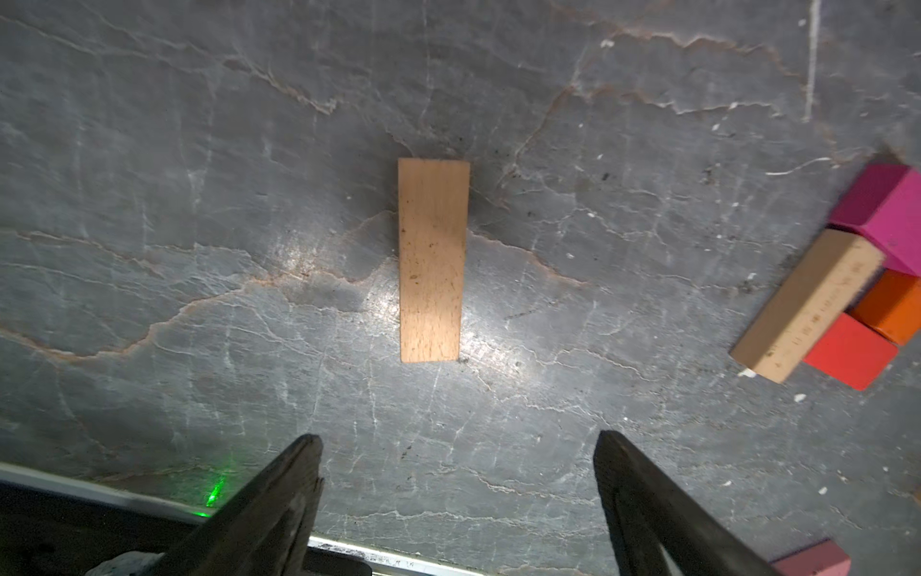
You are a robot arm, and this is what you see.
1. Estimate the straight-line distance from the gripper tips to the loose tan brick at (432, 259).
My estimate: 0.062 m.
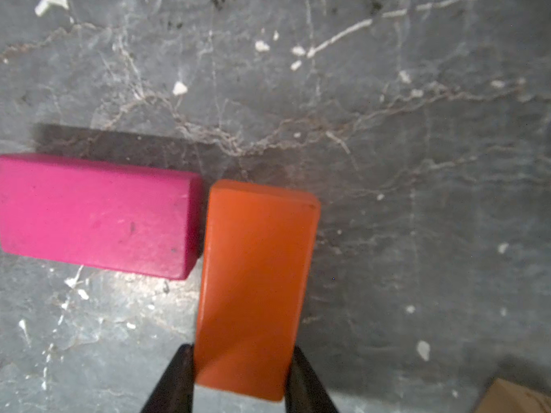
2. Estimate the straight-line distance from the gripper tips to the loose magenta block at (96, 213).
My estimate: 0.066 m.
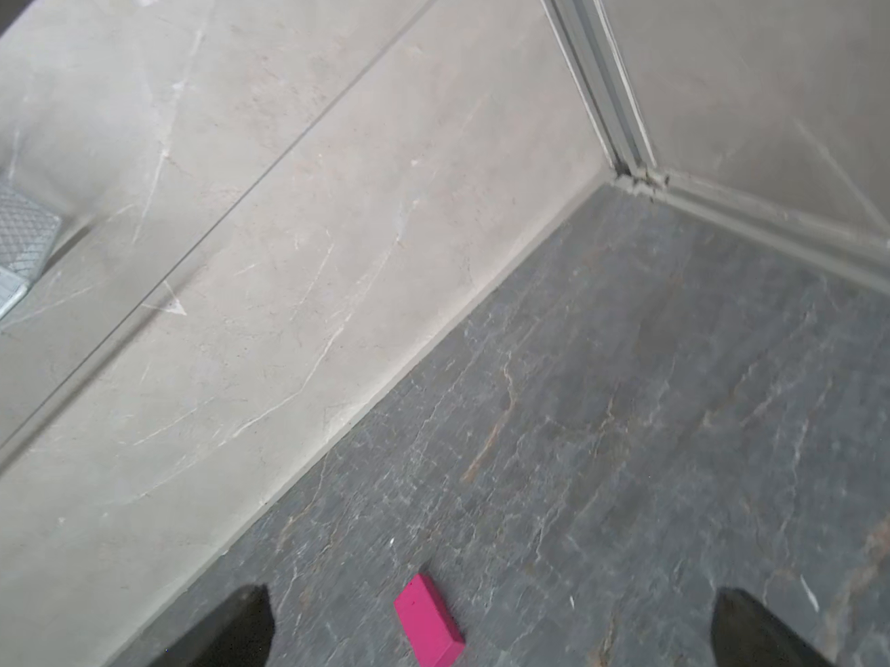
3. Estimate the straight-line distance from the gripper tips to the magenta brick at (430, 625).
My estimate: 0.260 m.
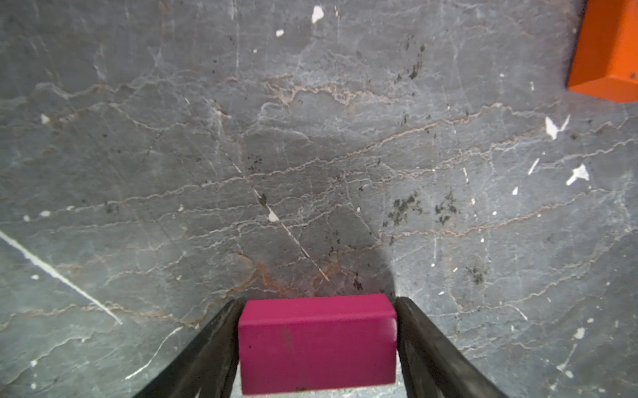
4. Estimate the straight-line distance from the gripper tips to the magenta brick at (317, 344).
My estimate: 0.013 m.
